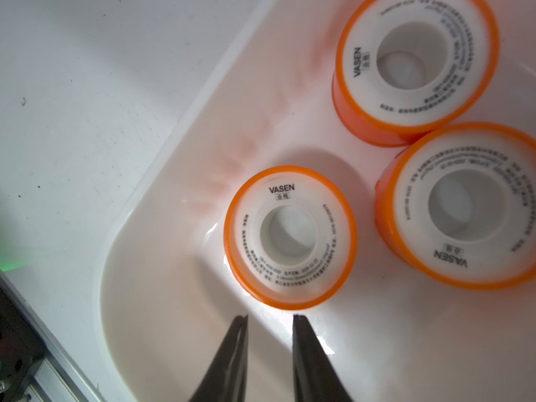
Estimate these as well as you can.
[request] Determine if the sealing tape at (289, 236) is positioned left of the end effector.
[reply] No.
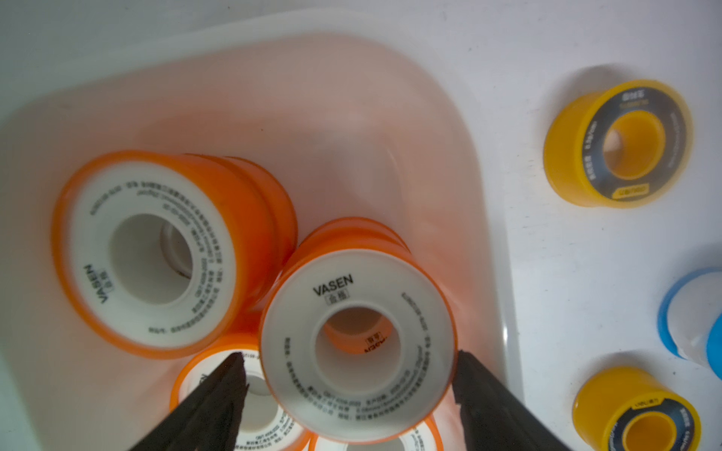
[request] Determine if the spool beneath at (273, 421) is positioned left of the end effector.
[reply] Yes.
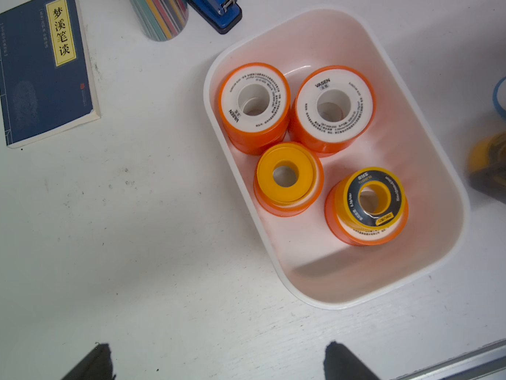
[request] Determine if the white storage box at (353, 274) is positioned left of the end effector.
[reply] No.
